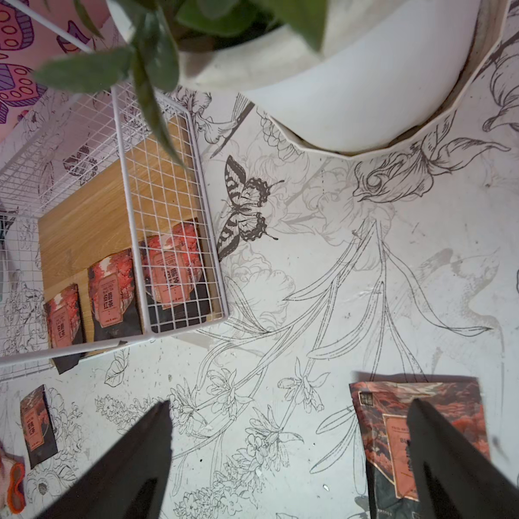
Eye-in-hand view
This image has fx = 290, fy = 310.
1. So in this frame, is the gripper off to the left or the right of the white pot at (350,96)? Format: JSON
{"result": "left"}
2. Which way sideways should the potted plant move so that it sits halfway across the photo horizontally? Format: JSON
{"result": "left"}
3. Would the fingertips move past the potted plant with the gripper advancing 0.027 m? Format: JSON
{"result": false}
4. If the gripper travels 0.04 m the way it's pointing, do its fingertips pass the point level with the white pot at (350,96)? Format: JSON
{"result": false}
